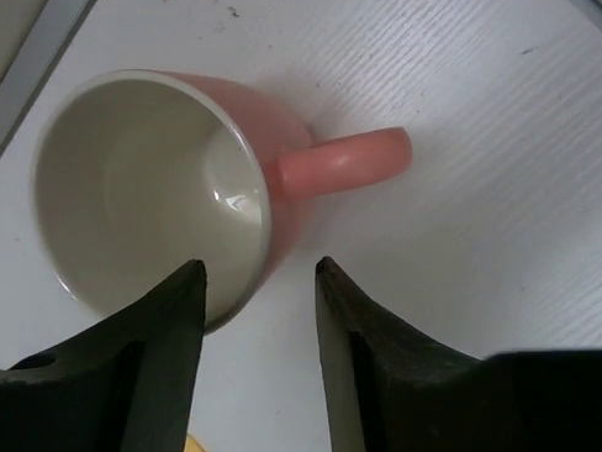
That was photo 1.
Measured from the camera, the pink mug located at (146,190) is 199 mm away.
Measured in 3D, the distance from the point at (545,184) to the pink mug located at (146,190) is 167 mm.
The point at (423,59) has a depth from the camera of 209 mm.
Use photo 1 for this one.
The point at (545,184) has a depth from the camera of 209 mm.
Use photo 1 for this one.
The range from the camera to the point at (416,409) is 47 mm.
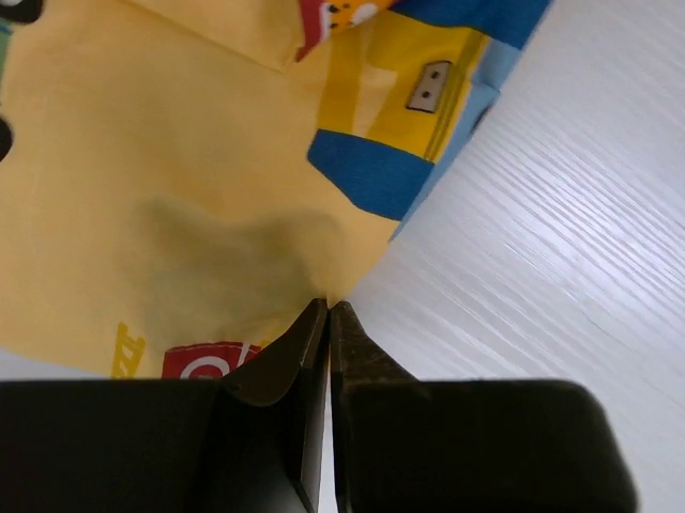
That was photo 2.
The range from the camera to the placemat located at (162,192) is 137 mm.
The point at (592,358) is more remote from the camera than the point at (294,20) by 25 mm.
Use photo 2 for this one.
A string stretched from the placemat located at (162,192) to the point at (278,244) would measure 42 mm.
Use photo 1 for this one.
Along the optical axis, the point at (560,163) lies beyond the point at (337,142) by 64 mm.
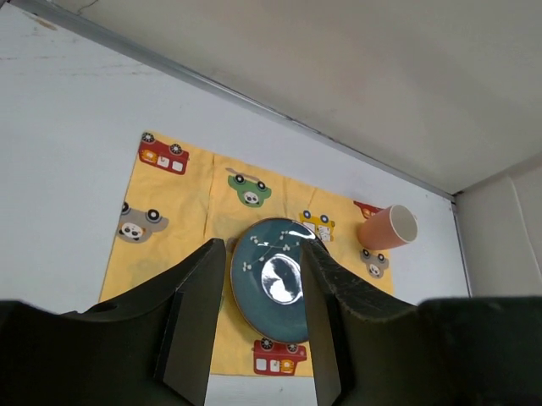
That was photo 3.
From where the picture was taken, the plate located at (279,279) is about 573 mm away.
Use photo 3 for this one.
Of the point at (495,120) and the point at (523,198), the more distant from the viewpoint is the point at (523,198).
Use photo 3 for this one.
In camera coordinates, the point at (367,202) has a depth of 782 mm.
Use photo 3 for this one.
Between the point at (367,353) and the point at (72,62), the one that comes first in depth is the point at (367,353).
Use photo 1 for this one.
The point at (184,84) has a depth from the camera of 130 mm.
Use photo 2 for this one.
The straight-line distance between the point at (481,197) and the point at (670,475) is 127 mm.
